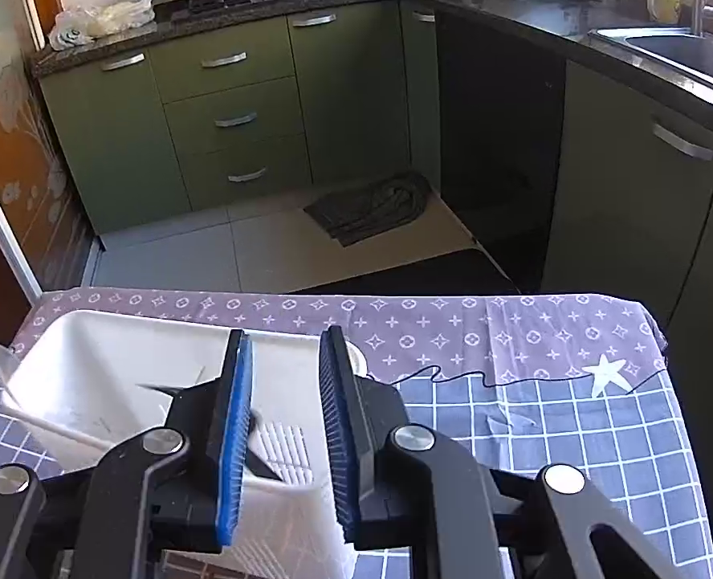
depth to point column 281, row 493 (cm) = 14.1
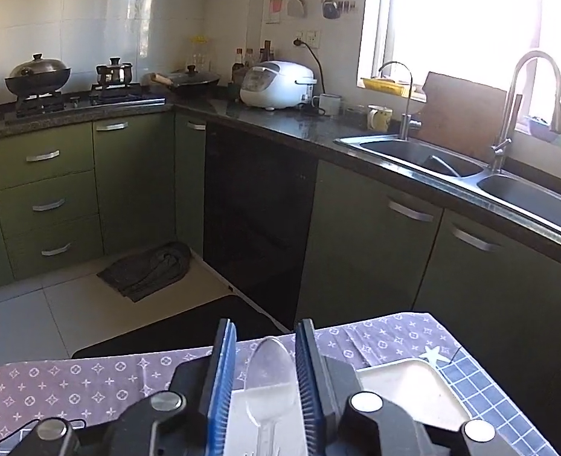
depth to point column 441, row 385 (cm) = 18.7
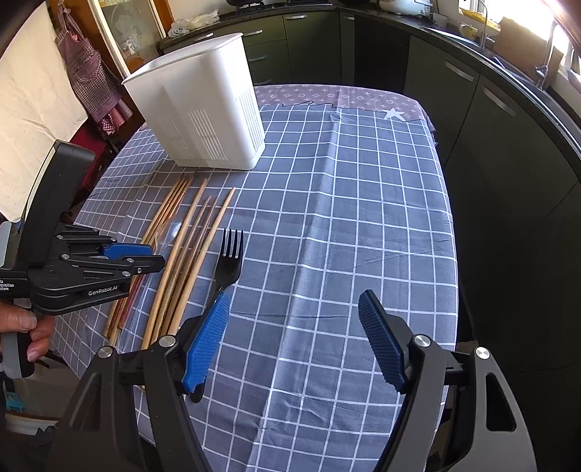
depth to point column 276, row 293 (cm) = 19.4
